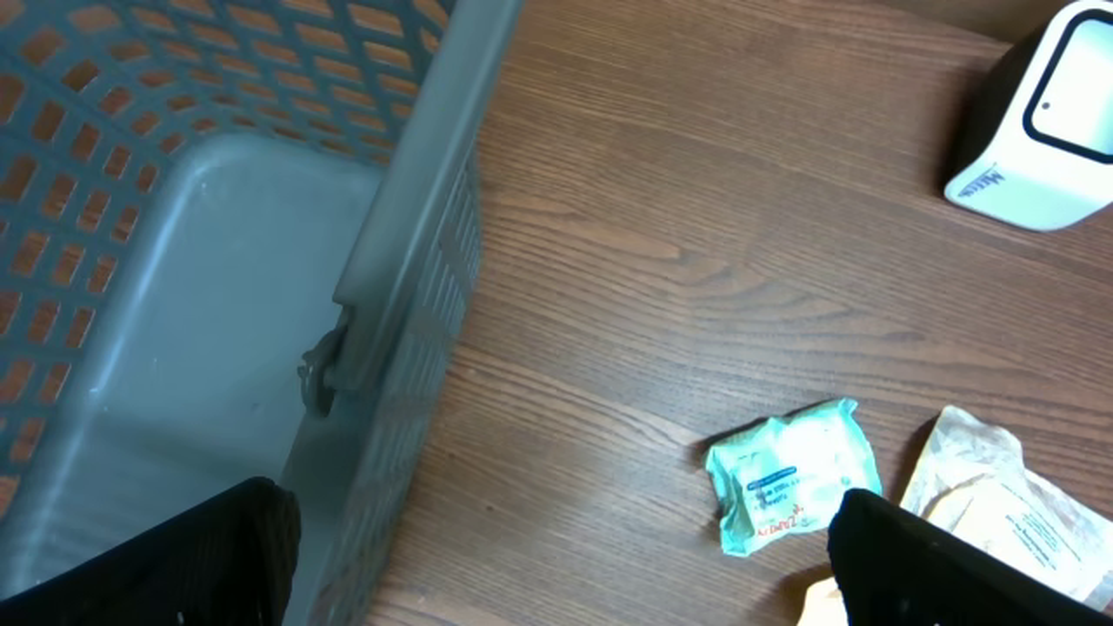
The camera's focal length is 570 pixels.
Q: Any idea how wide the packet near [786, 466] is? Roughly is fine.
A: 7 cm
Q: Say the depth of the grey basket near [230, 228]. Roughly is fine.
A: 40 cm
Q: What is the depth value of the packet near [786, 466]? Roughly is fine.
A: 37 cm
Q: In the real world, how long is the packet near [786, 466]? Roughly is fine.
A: 10 cm
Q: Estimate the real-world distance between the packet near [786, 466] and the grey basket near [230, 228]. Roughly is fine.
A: 41 cm
